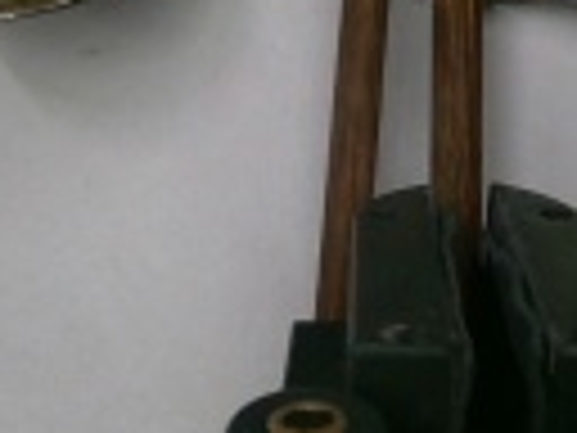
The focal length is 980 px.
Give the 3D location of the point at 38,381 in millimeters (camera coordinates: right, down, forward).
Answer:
(-29, 19, 115)

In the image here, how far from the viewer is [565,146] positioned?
0.377ft

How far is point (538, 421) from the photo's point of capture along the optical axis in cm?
7.2

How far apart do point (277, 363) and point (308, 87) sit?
0.034 metres

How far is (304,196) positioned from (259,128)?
0.035ft

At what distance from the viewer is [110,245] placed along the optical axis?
4.70 inches

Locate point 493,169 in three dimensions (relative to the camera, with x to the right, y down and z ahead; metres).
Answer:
(0.023, -0.005, 0.108)

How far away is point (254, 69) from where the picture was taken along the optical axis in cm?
12.4

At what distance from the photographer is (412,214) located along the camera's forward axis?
0.092 metres

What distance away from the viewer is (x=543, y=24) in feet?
0.394

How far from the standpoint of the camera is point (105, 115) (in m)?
0.125

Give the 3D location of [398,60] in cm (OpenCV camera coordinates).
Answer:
(1.3, -1.9, 11.6)

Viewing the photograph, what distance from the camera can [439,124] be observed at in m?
0.102

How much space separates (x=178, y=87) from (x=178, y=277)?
2.5 cm

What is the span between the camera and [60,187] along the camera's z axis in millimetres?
123
